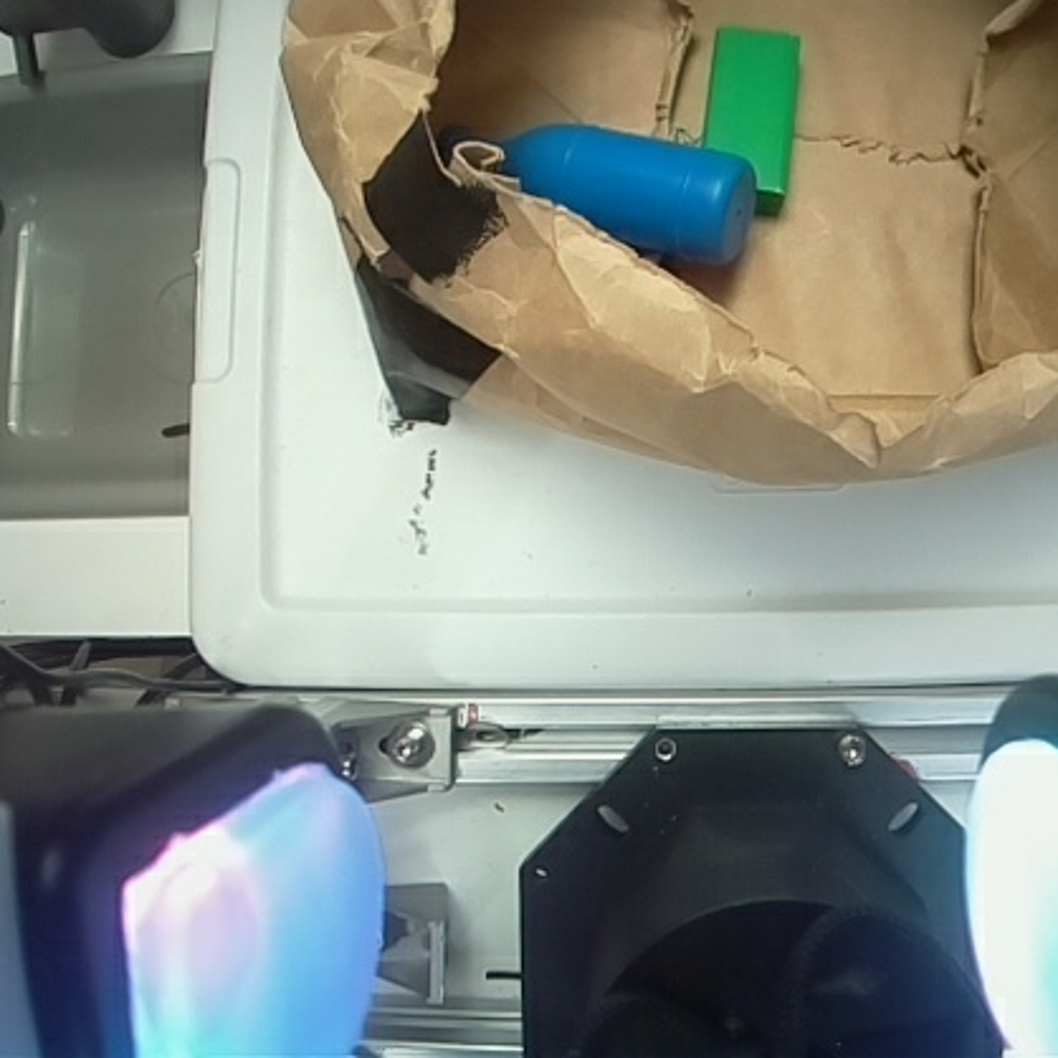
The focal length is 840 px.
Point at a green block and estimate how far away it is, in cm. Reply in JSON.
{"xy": [755, 112], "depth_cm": 28.1}
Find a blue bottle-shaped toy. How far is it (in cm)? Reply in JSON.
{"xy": [634, 188], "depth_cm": 25.8}
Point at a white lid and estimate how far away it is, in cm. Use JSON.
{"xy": [758, 565], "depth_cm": 28.5}
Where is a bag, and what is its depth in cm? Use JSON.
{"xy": [707, 363], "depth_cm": 16.8}
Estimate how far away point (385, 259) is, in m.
0.186
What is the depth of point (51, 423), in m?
0.355
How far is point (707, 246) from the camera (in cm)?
25.7
